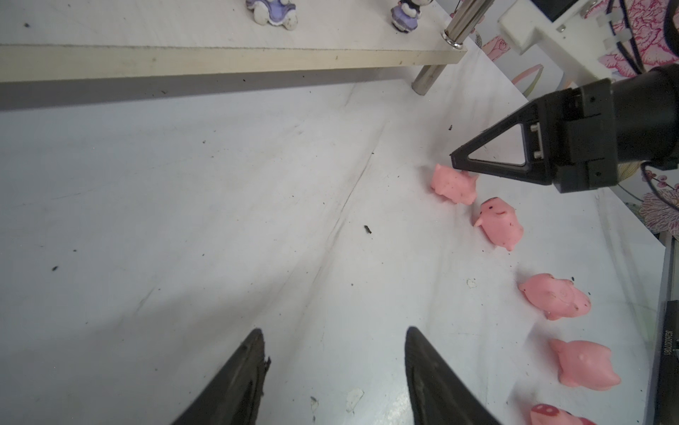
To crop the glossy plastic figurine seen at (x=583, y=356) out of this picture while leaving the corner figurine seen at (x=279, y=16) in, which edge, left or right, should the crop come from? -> right
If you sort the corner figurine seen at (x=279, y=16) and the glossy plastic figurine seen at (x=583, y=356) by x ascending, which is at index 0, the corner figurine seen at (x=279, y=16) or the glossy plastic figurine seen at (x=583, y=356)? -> the corner figurine
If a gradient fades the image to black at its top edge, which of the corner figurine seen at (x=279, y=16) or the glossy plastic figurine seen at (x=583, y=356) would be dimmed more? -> the corner figurine
